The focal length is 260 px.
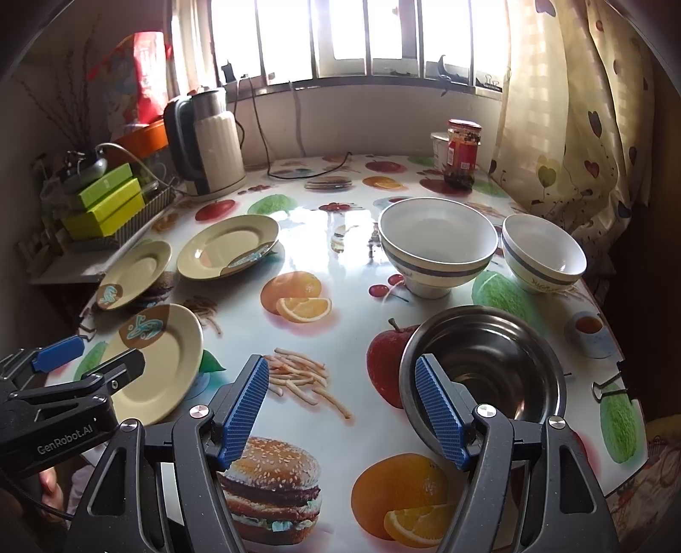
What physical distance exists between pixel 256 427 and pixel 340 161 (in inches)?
23.53

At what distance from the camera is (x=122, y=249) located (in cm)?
40.3

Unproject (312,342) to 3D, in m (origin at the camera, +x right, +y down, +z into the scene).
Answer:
(-0.024, 0.058, 0.223)

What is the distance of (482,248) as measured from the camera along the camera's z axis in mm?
217

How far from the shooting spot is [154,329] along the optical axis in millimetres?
233

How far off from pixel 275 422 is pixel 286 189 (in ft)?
1.397

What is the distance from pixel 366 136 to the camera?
63.4cm

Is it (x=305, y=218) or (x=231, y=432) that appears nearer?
(x=231, y=432)

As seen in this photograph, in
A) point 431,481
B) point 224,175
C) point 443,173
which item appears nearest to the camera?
point 431,481

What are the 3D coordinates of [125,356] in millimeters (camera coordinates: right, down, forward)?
(-132, 47, 114)

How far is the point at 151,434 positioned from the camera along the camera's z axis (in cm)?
5.8

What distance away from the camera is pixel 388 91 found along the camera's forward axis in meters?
0.547

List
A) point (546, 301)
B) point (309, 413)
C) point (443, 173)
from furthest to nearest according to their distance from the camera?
1. point (443, 173)
2. point (546, 301)
3. point (309, 413)

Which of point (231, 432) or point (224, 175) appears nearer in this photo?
point (231, 432)

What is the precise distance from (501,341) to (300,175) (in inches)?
20.14

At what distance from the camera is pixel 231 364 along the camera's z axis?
20.7 cm

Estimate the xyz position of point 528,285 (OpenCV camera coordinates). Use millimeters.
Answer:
(199, 6, 225)

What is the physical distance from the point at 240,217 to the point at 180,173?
18.1cm

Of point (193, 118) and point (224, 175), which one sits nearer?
point (193, 118)

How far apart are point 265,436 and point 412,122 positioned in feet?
2.386

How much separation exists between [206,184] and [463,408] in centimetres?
56.5

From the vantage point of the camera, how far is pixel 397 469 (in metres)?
0.137

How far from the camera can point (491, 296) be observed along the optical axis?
248mm
